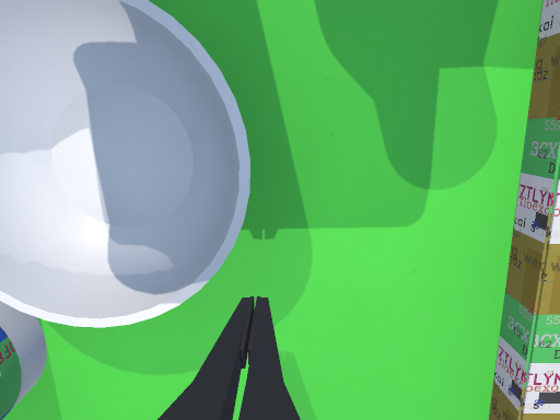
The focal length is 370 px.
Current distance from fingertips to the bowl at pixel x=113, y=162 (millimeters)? approximately 71 mm
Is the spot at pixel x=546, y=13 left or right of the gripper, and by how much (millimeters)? right 92 mm
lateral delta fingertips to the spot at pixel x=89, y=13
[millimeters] left 45 mm
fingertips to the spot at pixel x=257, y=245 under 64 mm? yes
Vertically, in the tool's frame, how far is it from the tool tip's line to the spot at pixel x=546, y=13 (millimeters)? up 86 mm
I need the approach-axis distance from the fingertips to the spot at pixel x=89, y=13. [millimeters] approximately 11 mm
